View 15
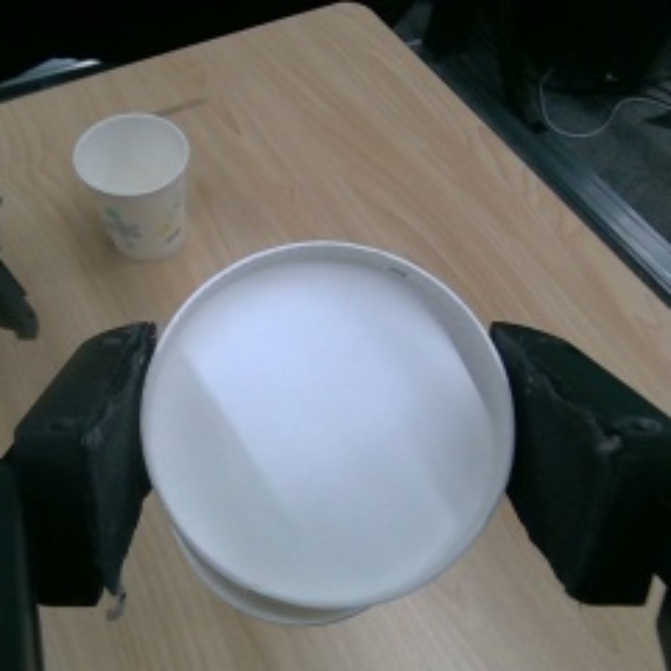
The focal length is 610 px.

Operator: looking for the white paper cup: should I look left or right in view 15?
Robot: Left.
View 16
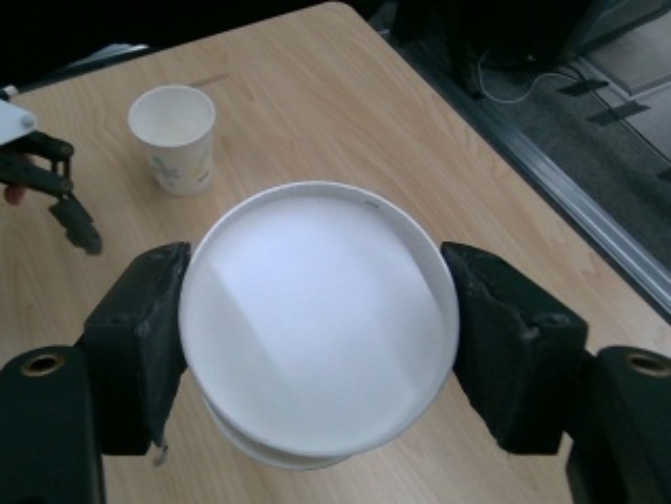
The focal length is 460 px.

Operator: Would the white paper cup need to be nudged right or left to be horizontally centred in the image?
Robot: Right.
